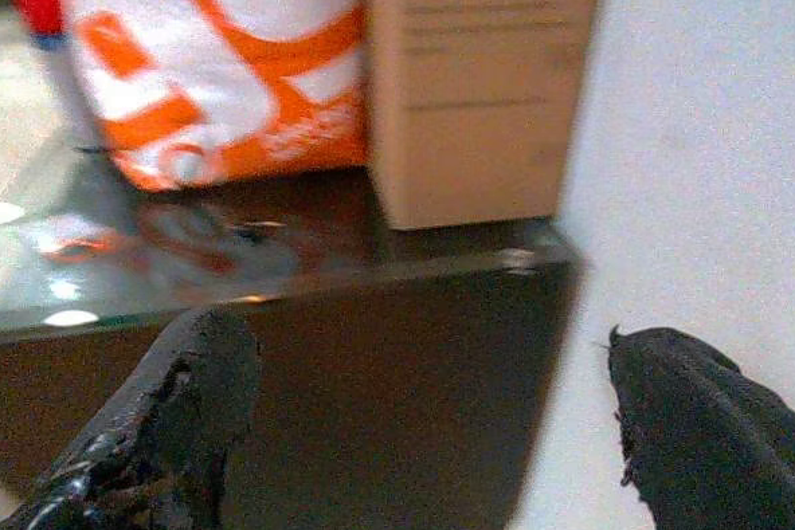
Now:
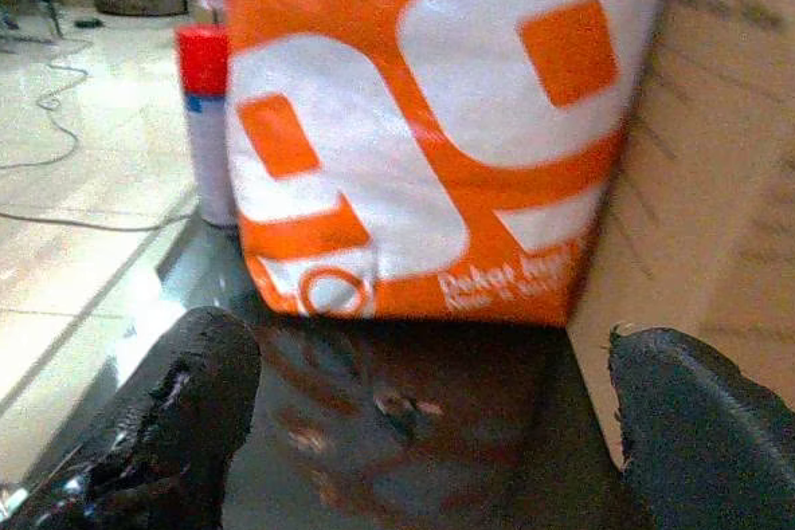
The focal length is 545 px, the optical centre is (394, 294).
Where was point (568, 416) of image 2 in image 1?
[368, 213]
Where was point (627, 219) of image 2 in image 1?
[374, 65]
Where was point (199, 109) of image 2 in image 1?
[49, 47]
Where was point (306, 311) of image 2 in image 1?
[171, 185]
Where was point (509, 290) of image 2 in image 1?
[315, 138]
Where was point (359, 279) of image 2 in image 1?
[203, 150]
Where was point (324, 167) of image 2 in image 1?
[156, 63]
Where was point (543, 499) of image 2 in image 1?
[350, 255]
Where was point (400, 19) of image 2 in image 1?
out of view
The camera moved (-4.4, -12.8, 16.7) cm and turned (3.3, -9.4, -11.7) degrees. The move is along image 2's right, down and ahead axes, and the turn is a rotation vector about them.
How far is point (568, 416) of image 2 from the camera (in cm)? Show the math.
Match in image 1: (368, 213)
Lens distortion: small
Corrected for the turn = (368, 213) rotated by (-3.3, 9.4, 11.7) degrees = (471, 250)
Disparity in y = 250 - 416 = -166 px
Pixels from centre = 250 - 294 = -44 px
Depth = (focal length * move down - pixels from centre * move ahead) / disparity = (545 * (-12.8) - (-44) * 16.7) / (-166) = (-6976 - (-734.8)) / (-166) = -6241.2 / (-166) = 37.6 cm
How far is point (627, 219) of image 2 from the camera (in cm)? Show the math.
Match in image 1: (374, 65)
Lens distortion: small
Corrected for the turn = (374, 65) rotated by (-3.3, 9.4, 11.7) degrees = (506, 108)
Disparity in x = 506 - 627 = -121 px
Pixels from centre = 506 - 394 = 112 px
Depth = (focal length * move right - pixels from centre * move ahead) / disparity = (545 * (-4.4) - 112 * 16.7) / (-121) = (-2398 - 1870.4) / (-121) = -4268.4 / (-121) = 35.3 cm
